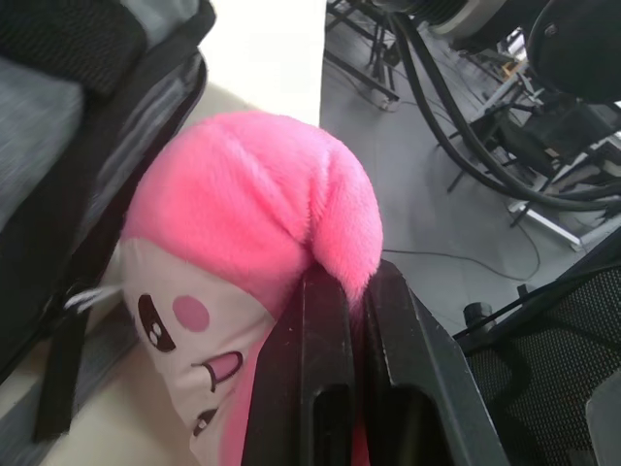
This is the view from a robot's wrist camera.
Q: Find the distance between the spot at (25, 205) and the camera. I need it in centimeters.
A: 8.9 cm
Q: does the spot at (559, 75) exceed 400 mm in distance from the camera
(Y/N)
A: N
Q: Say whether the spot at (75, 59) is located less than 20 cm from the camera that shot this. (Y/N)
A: Y
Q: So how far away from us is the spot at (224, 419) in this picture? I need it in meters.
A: 0.091 m
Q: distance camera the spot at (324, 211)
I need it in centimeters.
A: 7.8 cm
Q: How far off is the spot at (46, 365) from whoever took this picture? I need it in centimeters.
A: 11.3 cm
